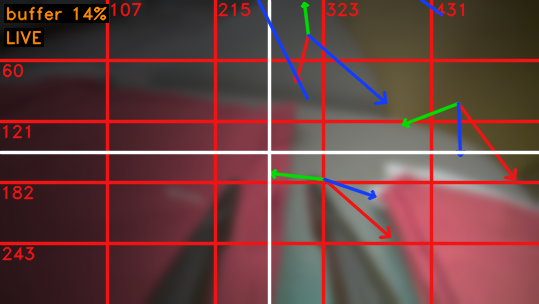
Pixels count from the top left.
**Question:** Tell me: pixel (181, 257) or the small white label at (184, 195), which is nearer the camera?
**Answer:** pixel (181, 257)

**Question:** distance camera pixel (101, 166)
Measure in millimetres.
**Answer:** 164 mm

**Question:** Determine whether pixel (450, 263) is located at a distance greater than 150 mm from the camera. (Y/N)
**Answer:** N

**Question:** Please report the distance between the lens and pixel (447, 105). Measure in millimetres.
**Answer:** 353 mm

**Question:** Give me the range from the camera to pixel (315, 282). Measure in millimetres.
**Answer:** 121 mm

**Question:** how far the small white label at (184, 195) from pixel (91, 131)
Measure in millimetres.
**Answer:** 130 mm

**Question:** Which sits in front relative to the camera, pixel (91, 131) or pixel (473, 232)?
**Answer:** pixel (473, 232)

